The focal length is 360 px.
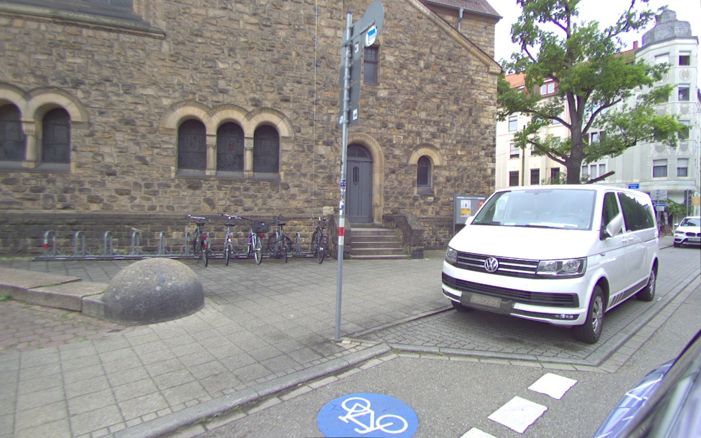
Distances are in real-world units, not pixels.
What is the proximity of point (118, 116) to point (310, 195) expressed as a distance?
5467mm

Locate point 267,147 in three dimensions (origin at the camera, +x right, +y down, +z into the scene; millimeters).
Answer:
(-2367, -1959, 10997)

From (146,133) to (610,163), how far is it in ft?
152

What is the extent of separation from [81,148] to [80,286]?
5.49 m

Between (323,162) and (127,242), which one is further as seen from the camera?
(323,162)

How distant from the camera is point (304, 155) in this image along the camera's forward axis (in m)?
10.9

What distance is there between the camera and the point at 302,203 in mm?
10722

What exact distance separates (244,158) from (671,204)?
42.8 m

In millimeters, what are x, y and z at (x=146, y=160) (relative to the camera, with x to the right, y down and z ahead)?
(-5340, -1399, 9704)

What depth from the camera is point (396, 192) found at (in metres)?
12.9

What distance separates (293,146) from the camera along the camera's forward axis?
35.4 ft

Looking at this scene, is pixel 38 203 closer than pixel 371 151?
Yes

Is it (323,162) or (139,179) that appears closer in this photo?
(139,179)

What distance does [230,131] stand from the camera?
1068 cm

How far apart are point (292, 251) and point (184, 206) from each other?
10.5 feet

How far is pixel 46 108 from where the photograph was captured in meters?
9.30

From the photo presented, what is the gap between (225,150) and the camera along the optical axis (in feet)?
35.0

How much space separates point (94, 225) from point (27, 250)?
1521mm

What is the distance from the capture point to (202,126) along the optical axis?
34.5 ft

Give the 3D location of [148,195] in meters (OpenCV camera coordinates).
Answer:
(-5.31, -0.51, 9.74)

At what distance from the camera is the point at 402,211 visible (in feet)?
42.6
